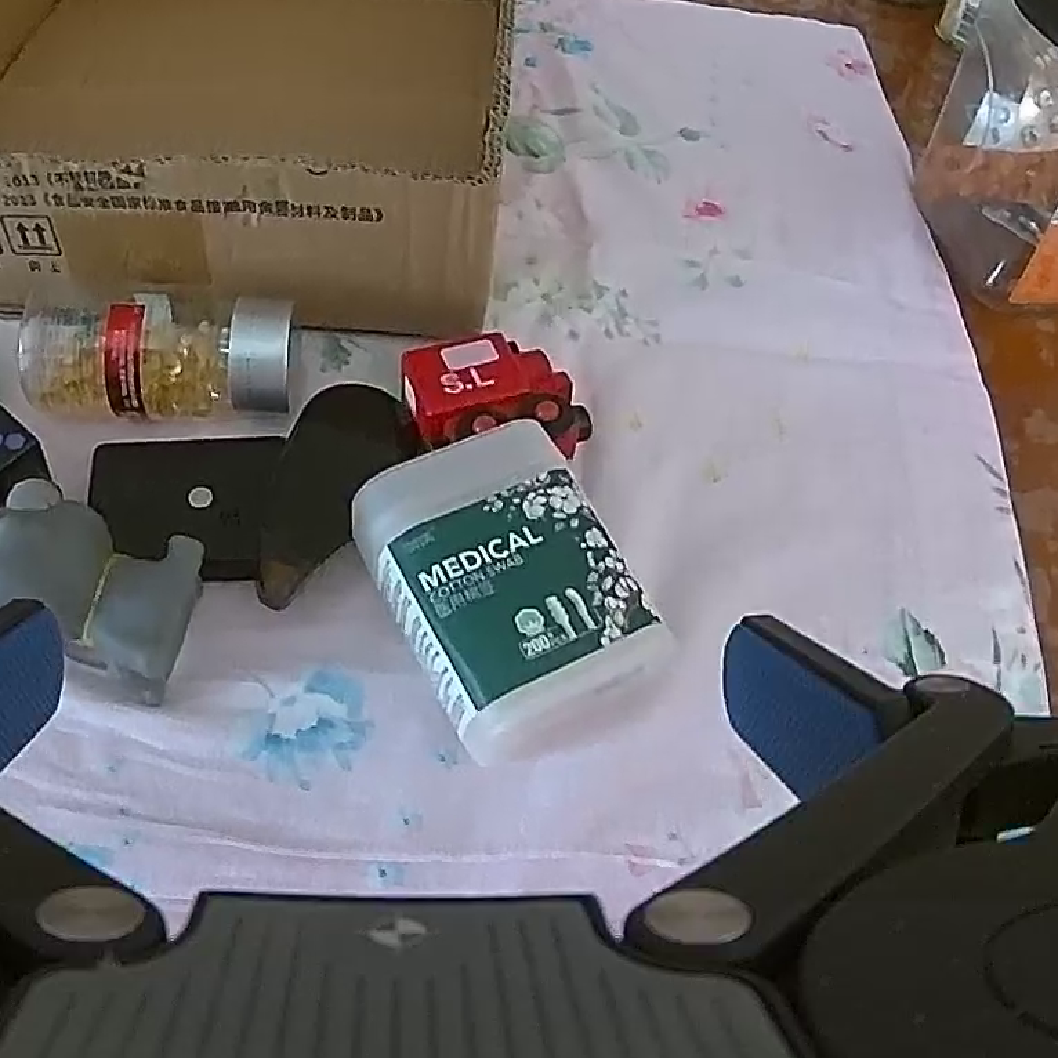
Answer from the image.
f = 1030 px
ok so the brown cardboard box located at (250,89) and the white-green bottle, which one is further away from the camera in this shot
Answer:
brown cardboard box
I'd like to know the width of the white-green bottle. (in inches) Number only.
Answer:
2.4
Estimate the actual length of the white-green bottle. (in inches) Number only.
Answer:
3.7
